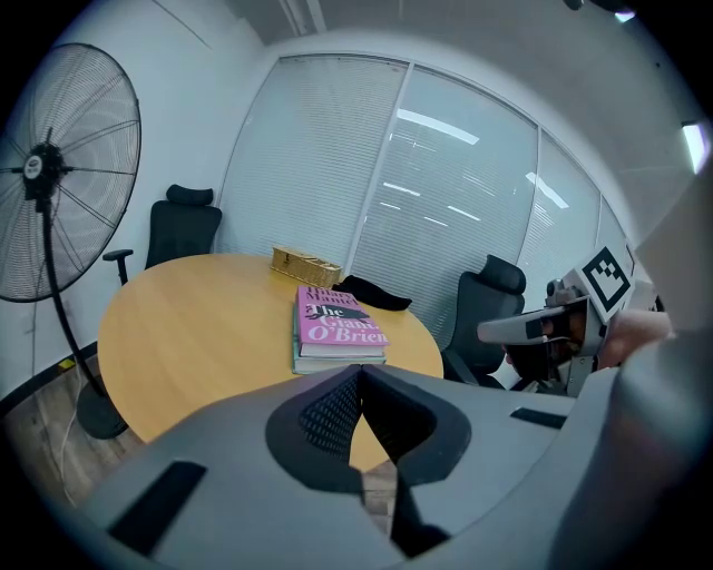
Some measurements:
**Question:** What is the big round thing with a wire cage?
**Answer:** A fan

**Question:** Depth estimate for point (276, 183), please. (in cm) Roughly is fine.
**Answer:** 90

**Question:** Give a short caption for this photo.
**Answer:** Gripper facing a meeting room table

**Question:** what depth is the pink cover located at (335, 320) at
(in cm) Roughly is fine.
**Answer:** 32

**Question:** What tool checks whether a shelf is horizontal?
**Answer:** A spirit level

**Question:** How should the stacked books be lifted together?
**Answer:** Grip the stack firmly from both sides and keep it level so the top book doesn't slide off.

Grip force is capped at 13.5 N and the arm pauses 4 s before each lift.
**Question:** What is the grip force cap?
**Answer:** The grip force is capped at 13.5 N.

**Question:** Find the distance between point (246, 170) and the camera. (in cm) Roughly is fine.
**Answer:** 88

